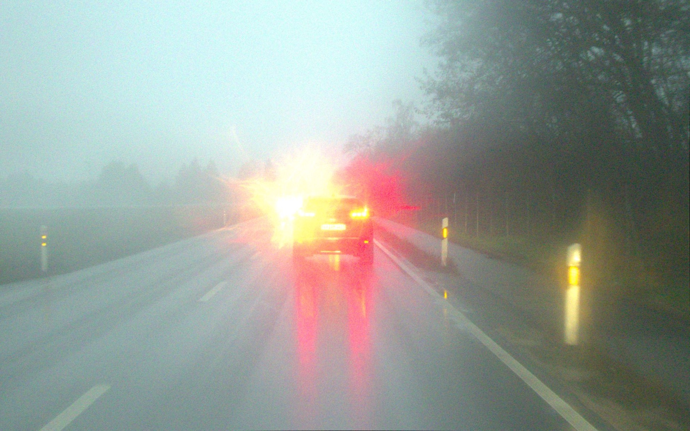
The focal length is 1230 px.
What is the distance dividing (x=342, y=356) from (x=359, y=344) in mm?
450

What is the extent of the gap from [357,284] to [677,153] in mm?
11631

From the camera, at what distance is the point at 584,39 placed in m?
25.3

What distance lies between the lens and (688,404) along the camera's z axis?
976 cm

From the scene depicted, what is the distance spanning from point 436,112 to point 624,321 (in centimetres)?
3611

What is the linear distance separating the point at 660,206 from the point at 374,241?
282 inches

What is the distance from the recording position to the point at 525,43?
2982cm

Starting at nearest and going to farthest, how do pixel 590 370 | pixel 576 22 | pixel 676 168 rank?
pixel 590 370 → pixel 576 22 → pixel 676 168

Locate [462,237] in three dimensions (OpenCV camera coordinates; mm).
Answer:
(2629, 569, 27014)

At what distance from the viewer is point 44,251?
27116mm

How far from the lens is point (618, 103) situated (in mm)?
29471

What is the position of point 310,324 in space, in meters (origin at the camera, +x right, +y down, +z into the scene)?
(-0.67, 2.33, 25.41)

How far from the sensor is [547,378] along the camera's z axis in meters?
10.1

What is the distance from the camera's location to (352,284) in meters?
25.6

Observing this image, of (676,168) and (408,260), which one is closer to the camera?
(408,260)

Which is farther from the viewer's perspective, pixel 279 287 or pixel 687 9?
pixel 279 287

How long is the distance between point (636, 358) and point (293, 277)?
48.9ft

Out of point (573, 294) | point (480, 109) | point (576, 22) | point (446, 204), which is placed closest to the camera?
point (573, 294)

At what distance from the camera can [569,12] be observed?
2637 cm

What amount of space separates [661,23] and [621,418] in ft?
49.9

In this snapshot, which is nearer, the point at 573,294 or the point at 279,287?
the point at 573,294

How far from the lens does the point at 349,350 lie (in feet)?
83.6

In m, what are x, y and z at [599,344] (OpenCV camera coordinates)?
(2.18, 1.13, 10.46)
